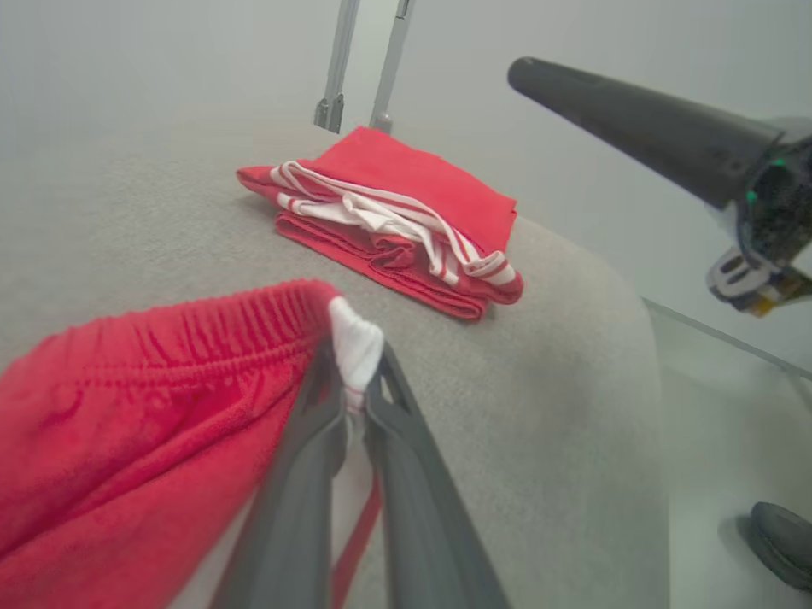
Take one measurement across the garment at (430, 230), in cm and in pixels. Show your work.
Physical size ≈ 15.1 cm
Edge pixels: (290, 161), (520, 275)
Size in the image = √((520 - 290)² + (275 - 161)²) = 257 px
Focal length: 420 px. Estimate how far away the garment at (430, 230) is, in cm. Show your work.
Distance = focal length · physical size / size in the image = 420 · 15.1 / 257 = 24.7 cm
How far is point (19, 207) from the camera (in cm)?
23.5
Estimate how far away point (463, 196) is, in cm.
33.8
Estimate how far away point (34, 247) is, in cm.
21.1
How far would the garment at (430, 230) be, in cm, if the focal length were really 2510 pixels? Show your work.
Distance = focal length · physical size / size in the image = 2510 · 15.1 / 257 = 147.5 cm
